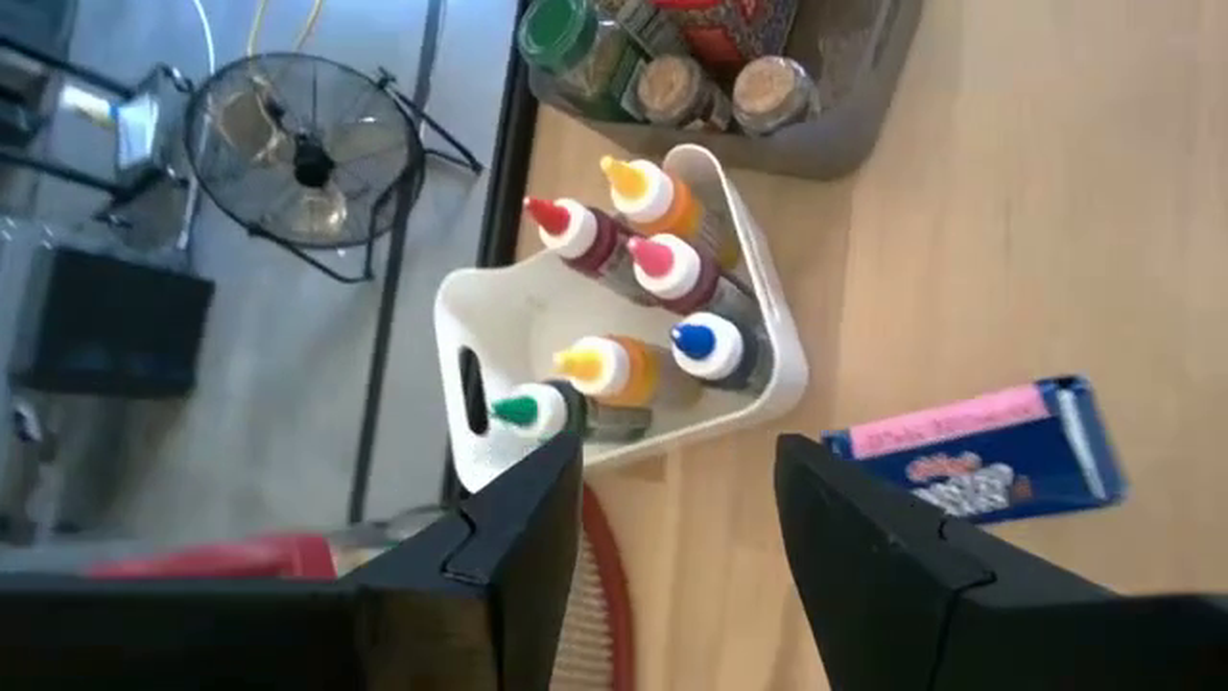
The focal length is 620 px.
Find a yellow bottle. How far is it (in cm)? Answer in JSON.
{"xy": [659, 202], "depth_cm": 29.4}
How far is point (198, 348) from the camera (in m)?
2.36
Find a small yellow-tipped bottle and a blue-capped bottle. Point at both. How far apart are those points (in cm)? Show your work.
Small yellow-tipped bottle: at (620, 371), depth: about 29.0 cm
Blue-capped bottle: at (722, 346), depth: about 26.1 cm
Offset across the image: about 4.4 cm
Depth offset = 29.0 - 26.1 = 2.9 cm
Straight-line distance = sqrt(offset across the image^2 + depth offset^2) = sqrt(4.4^2 + 2.9^2) = 5.3 cm
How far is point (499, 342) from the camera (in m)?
0.41
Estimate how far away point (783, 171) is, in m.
0.36
